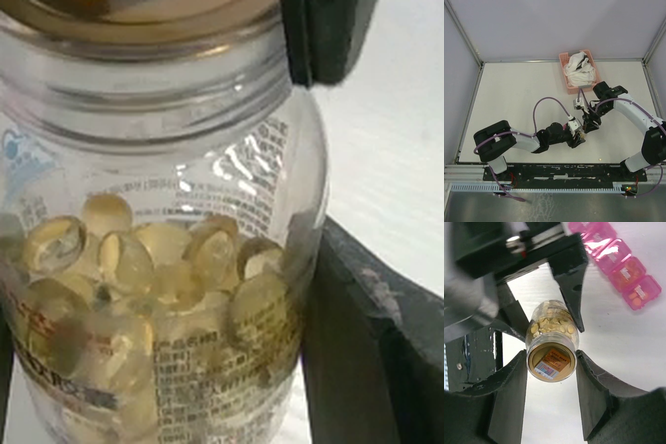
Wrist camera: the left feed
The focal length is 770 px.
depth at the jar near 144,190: 9 centimeters
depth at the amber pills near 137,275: 9 centimeters
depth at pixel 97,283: 9 centimeters
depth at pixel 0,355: 12 centimeters
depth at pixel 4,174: 9 centimeters
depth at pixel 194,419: 12 centimeters
